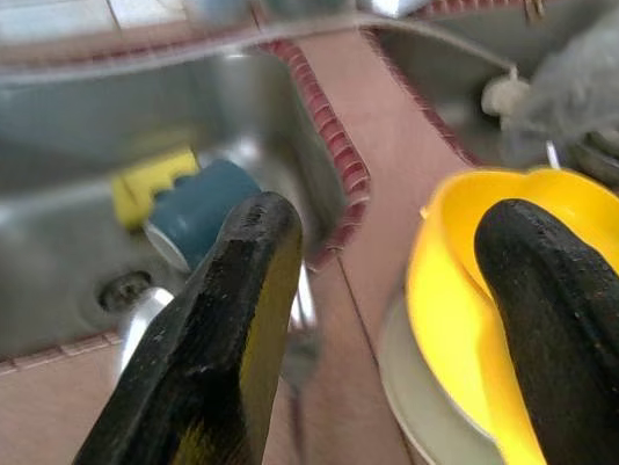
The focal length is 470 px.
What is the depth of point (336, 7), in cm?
46.5
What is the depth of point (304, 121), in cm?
41.0
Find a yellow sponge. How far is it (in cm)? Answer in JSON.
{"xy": [151, 179], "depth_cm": 51.5}
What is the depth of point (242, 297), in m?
0.067
